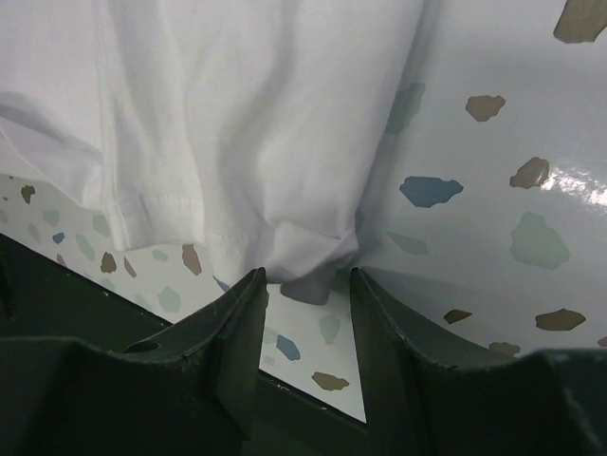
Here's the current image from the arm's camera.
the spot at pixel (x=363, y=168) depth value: 12.1 centimeters
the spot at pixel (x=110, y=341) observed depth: 26.1 centimeters
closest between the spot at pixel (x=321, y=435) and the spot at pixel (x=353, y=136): the spot at pixel (x=353, y=136)
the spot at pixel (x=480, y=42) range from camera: 10.2 centimeters
